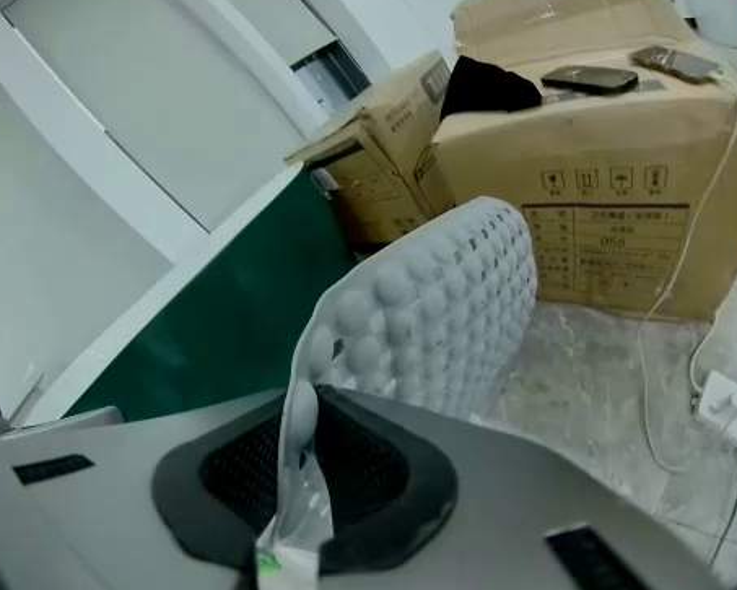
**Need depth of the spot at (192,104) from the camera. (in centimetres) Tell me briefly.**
The distance from the camera to the spot at (192,104) is 78.5 centimetres.

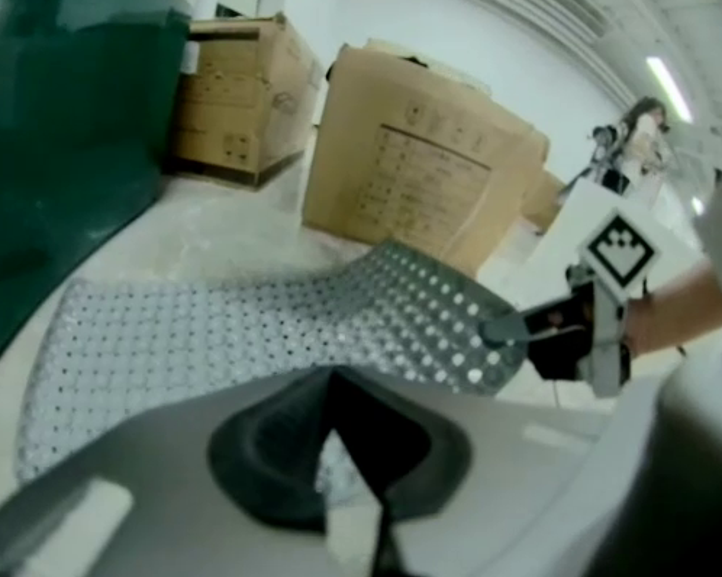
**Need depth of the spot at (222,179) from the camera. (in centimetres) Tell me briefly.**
The distance from the camera to the spot at (222,179) is 59.1 centimetres.

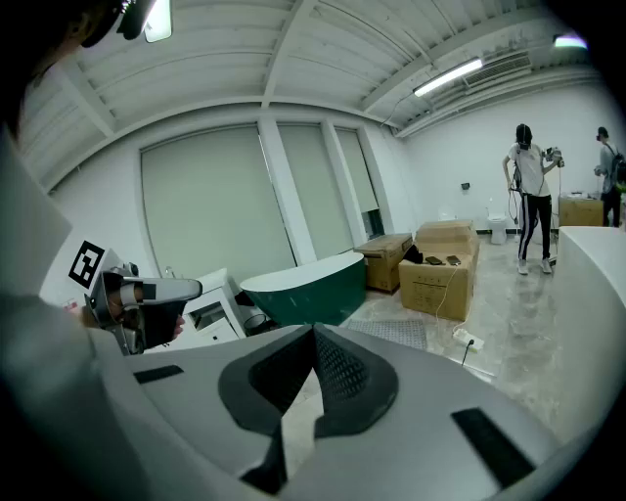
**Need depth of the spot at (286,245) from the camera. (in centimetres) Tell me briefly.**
The distance from the camera to the spot at (286,245) is 186.4 centimetres.

